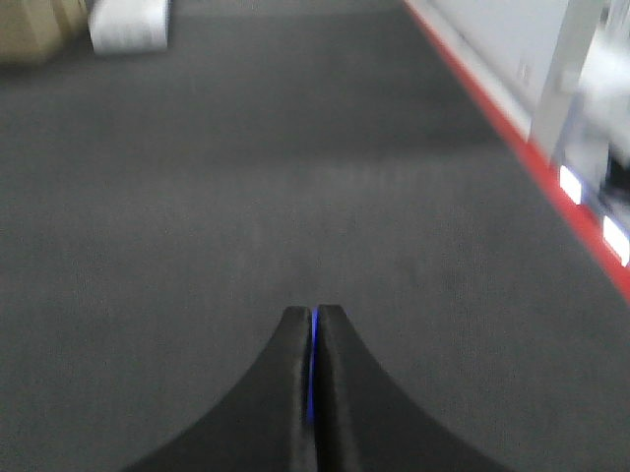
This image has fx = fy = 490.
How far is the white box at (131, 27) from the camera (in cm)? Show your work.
Actual size ~ 14.4 cm
Edge pixels: (89, 27), (168, 27)
Size in pixels = 168 - 89 = 79 px
Distance from the camera = focal length * actual size / size in pixels = 490 * 14.4 / 79 = 89.3 cm
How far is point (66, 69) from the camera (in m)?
0.87
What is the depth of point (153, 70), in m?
0.86
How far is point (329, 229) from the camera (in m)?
0.52
